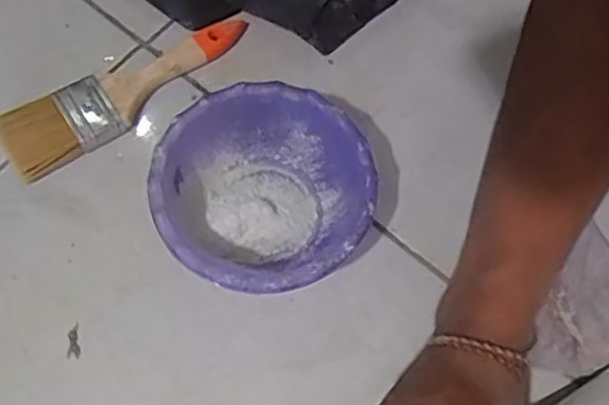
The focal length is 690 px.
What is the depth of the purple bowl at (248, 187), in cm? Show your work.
Edges: (146, 187), (378, 187)
Real span ≈ 14.2 cm
Apparent span = 378 − 146 = 232 px
Distance from the camera = focal length × real span ÷ apparent span = 690 × 14.2 ÷ 232 = 42.2 cm
